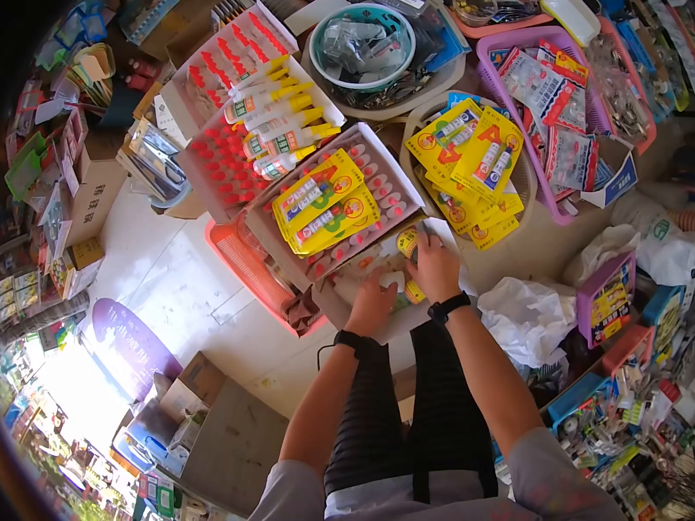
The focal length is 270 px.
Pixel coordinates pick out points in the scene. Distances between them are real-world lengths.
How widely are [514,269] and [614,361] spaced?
67.6cm

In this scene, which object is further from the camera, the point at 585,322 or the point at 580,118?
the point at 585,322

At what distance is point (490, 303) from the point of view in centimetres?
98.0

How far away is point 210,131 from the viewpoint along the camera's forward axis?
411mm

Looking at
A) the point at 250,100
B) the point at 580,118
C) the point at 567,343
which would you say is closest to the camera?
the point at 250,100

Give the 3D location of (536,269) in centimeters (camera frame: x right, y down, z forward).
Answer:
(91.3, 4.0, 106.4)

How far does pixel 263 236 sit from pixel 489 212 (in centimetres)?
41.5

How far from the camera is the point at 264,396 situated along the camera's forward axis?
1.290 meters

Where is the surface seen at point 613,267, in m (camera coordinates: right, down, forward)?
(1.163, 0.022, 0.737)

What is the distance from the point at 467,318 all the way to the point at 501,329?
2.150ft

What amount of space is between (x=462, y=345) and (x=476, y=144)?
328 millimetres

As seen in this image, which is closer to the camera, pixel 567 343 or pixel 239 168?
pixel 239 168

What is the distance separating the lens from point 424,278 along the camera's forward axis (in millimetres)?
427

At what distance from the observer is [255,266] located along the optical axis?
804 mm

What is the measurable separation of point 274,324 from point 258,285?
555 millimetres

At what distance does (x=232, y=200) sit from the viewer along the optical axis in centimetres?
45.7

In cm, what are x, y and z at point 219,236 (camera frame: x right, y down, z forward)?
(-37.8, -7.1, 71.8)

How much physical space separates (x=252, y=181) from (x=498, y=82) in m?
0.507

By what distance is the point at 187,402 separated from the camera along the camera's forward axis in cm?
106.0

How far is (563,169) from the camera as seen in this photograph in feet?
1.341

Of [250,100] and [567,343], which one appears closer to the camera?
[250,100]

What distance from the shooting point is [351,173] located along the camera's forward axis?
40.6 centimetres

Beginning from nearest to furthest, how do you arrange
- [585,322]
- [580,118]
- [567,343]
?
[580,118] < [585,322] < [567,343]
